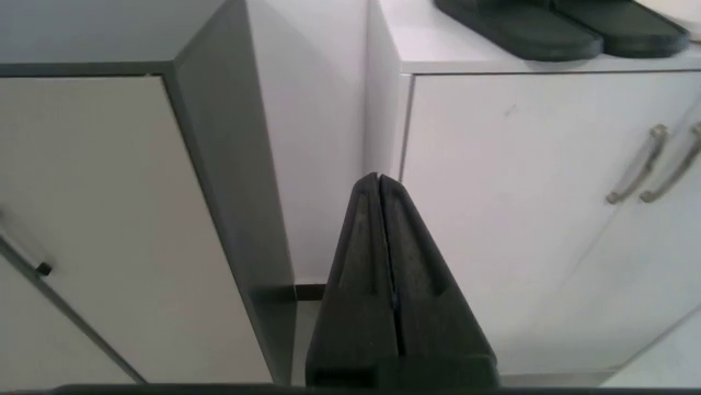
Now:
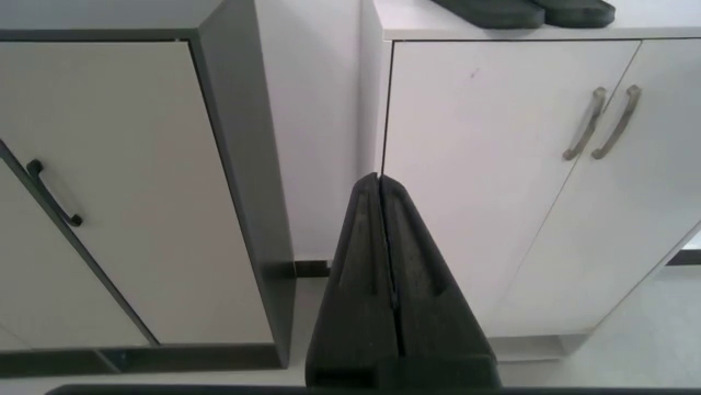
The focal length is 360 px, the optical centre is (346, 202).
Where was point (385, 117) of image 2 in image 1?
[400, 160]
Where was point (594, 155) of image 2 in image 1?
[643, 198]
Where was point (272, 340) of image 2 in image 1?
[270, 378]
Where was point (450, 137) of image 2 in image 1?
[476, 180]
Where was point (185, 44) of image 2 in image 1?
[158, 79]
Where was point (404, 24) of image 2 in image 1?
[427, 55]
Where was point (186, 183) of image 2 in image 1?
[168, 230]
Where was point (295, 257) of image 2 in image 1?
[296, 280]
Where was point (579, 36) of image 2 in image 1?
[643, 68]
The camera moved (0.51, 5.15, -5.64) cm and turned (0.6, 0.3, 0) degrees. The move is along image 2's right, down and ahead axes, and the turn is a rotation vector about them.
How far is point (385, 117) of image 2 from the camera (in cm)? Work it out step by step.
Same point in image 1: (400, 160)
Lens distortion: small
Without the rotation = (400, 160) rotated by (-0.6, -0.3, 0) degrees = (398, 164)
Parallax in y = 164 - 117 = 47 px
Pixels from centre = 164 - 202 = -38 px
Depth = (focal length * move down - pixels from centre * move ahead) / parallax = (360 * 5.15 - (-38) * (-5.64)) / 47 = (1854 - 214.32) / 47 = 1639.68 / 47 = 34.9 cm
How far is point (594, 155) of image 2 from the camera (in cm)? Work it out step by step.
Same point in image 1: (643, 198)
Lens distortion: too large to triangulate
Depth by eye ≈ 39.2 cm
